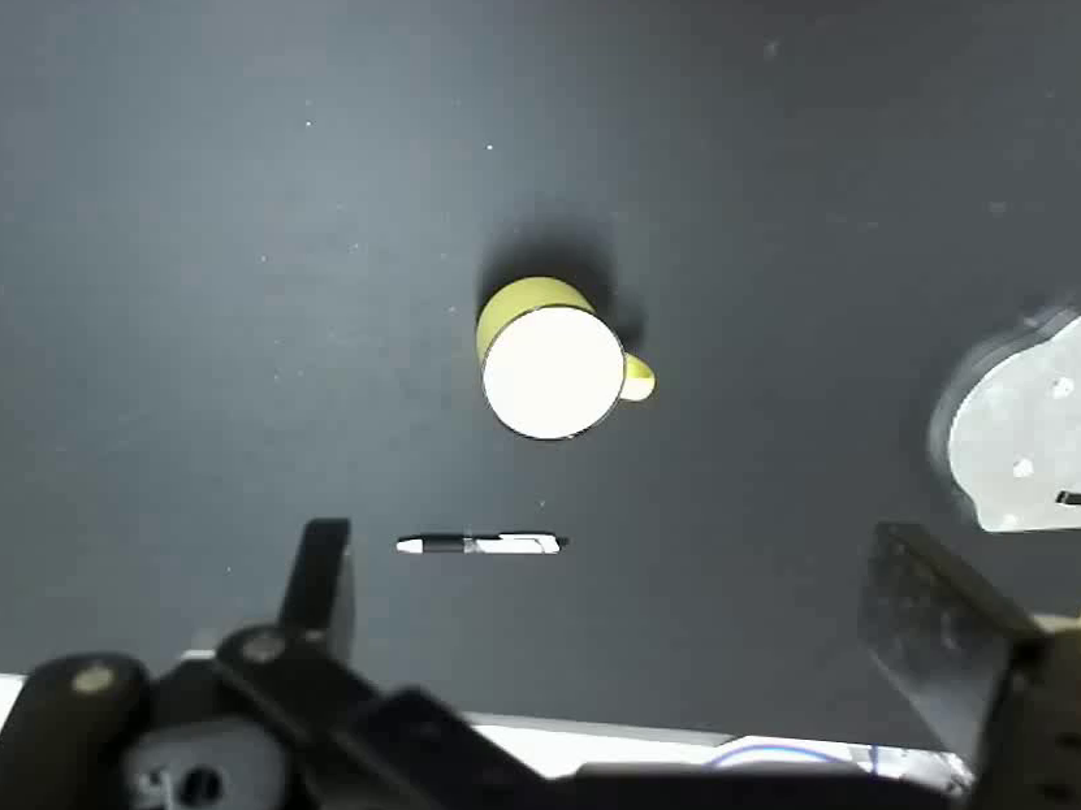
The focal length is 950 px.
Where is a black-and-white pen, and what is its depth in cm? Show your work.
Pixel: (497, 544)
Edge pixels: (394, 543), (566, 543)
Apparent span = 566 − 394 = 172 px
Physical span ≈ 14.0 cm
Distance = focal length × physical span ÷ apparent span = 950 × 14.0 ÷ 172 = 77.3 cm
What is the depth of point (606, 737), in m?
0.91
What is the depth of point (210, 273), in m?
0.67
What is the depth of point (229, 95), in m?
0.61
